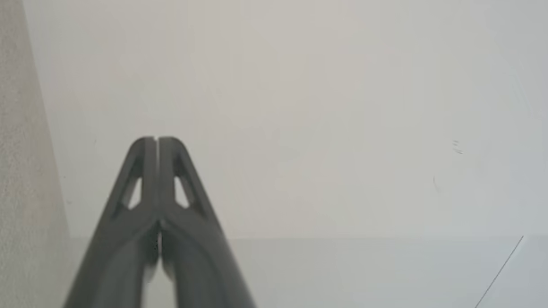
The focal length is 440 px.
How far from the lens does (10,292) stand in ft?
1.072

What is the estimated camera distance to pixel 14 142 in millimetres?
346

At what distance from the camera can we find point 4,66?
1.043 ft

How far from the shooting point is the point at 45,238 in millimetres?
440
